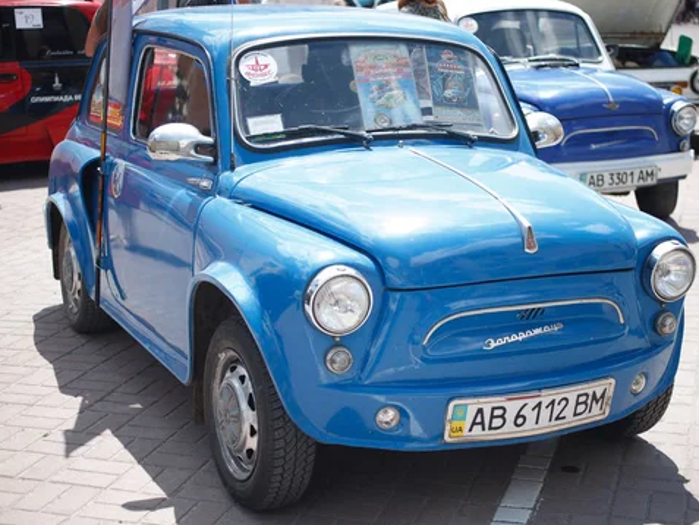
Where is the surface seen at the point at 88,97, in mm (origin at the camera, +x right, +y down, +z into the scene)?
(-1496, -946, 6648)

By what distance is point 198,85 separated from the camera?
5128 millimetres

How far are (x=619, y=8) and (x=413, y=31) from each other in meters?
9.24

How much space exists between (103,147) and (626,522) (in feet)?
10.5

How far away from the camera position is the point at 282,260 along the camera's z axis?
13.3 feet

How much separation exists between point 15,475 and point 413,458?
1.67m

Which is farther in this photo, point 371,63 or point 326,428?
point 371,63

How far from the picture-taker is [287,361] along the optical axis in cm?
398

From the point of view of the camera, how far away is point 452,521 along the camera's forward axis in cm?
431

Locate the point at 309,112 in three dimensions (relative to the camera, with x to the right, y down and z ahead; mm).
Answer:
(-170, -645, 4962)

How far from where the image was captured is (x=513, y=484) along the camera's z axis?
465cm

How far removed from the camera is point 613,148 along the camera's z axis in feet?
29.5

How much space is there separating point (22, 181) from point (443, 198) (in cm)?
891

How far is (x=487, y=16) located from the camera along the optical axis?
10320 mm

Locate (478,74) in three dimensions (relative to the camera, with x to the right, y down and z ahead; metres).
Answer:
(0.61, -0.89, 5.47)

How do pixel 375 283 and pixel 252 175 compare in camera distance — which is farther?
pixel 252 175

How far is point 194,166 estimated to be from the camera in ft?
16.4

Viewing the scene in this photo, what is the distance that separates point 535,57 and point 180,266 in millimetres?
6031

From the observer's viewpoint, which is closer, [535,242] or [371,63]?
[535,242]

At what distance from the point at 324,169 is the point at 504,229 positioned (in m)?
0.92

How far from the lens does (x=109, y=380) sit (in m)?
6.03
